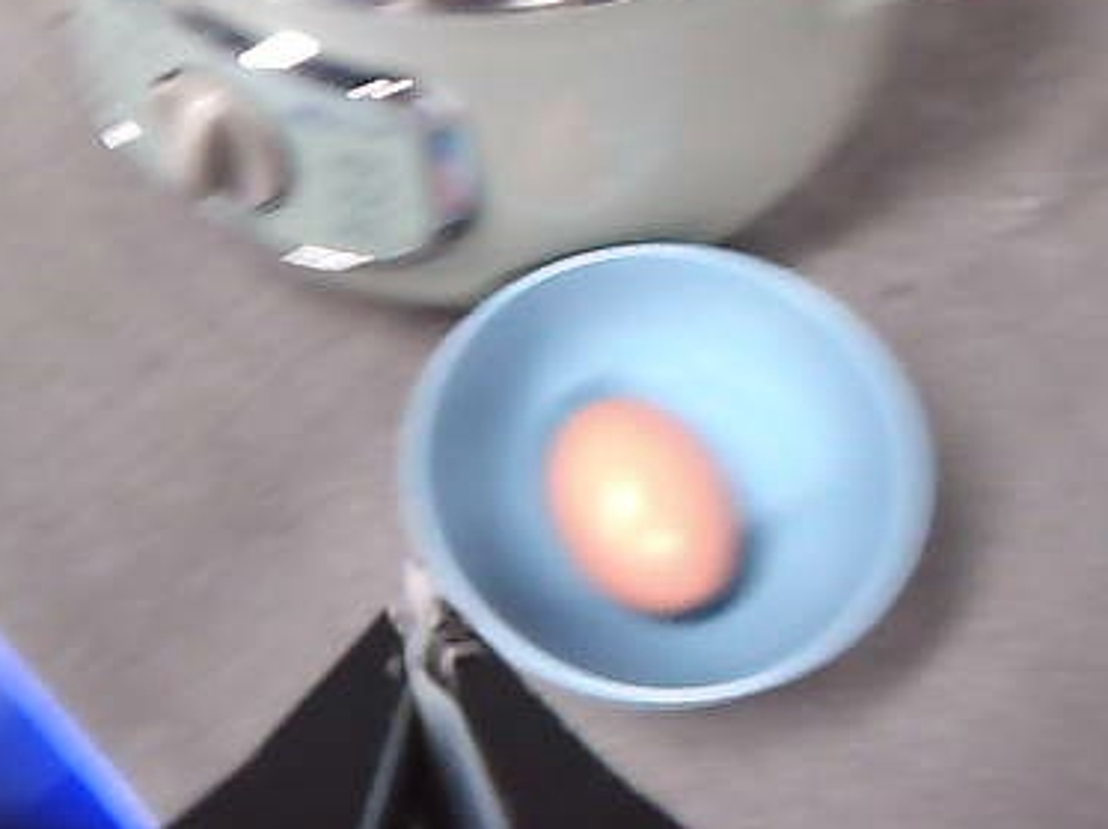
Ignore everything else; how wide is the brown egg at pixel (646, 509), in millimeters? About 43 millimeters, judging by the image.
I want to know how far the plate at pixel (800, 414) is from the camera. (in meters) About 0.357 meters from the camera.
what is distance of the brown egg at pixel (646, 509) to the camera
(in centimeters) The depth is 33.5 centimeters.
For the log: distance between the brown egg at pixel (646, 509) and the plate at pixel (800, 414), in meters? About 0.055 meters.
